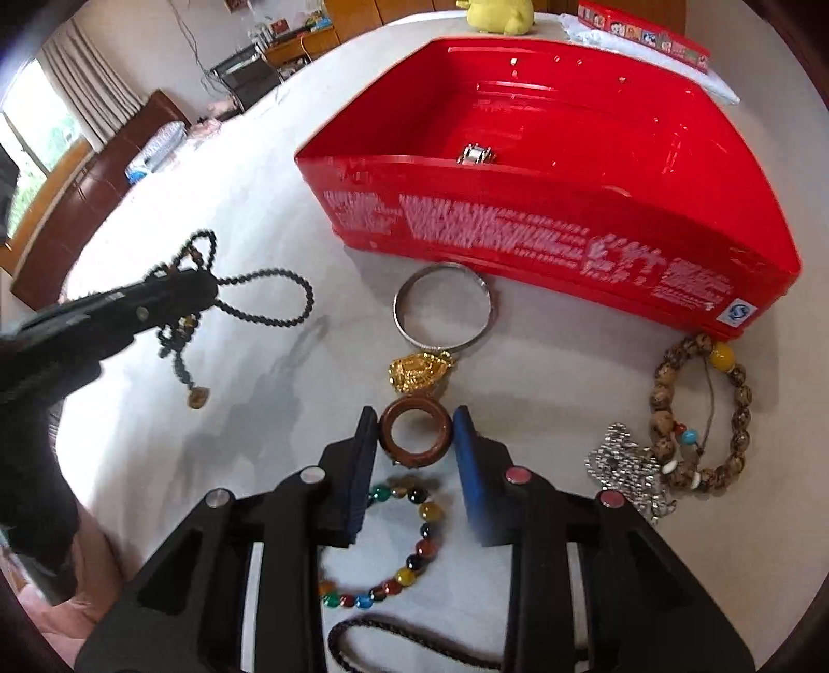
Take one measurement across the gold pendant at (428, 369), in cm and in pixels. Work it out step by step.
Real size ≈ 2.9 cm
Endpoints: (389, 378), (454, 364)
Size in pixels = √((454 - 389)² + (378 - 364)²) = 66 px
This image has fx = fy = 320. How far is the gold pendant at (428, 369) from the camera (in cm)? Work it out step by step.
Distance = focal length × real size / size in pixels = 320 × 2.9 / 66 = 14.1 cm
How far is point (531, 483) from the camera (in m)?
0.07
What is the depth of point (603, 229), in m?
0.10
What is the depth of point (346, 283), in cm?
17.2
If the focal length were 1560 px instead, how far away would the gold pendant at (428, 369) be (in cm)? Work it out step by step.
Distance = focal length × real size / size in pixels = 1560 × 2.9 / 66 = 68.5 cm
